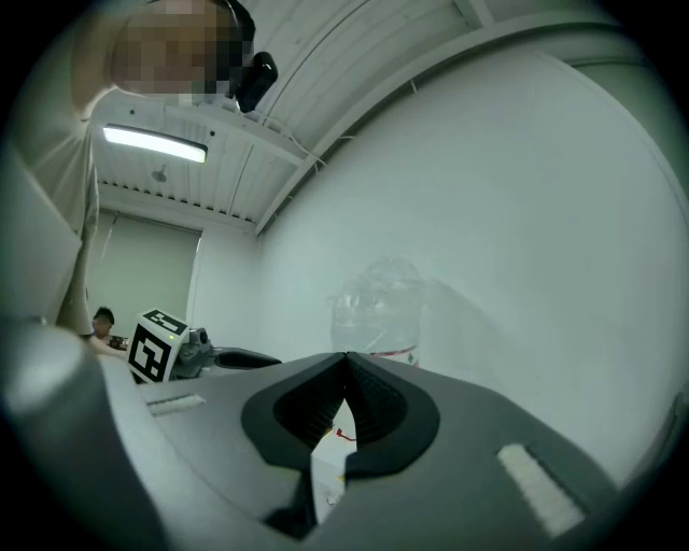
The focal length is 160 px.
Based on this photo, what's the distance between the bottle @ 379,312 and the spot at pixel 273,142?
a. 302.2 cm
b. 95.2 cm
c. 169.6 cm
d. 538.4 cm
c
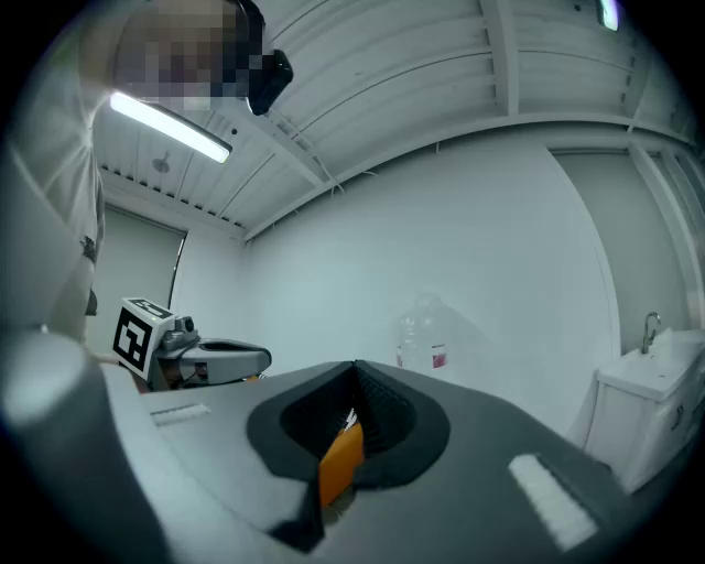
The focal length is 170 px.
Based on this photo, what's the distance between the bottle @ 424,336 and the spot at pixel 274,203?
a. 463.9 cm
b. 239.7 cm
b
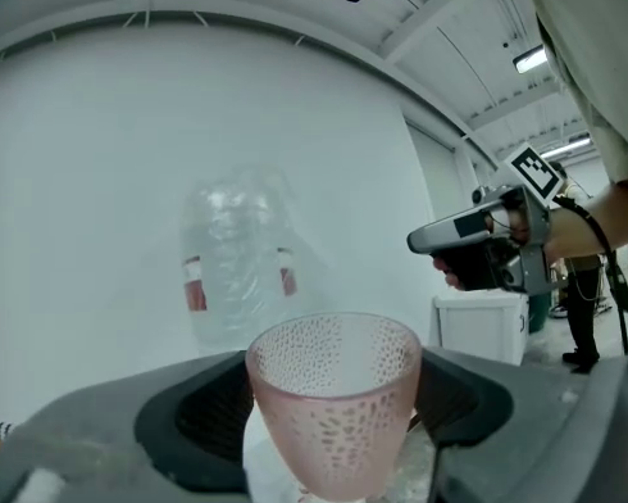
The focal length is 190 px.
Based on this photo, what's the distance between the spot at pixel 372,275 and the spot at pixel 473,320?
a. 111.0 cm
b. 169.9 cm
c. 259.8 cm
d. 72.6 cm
d
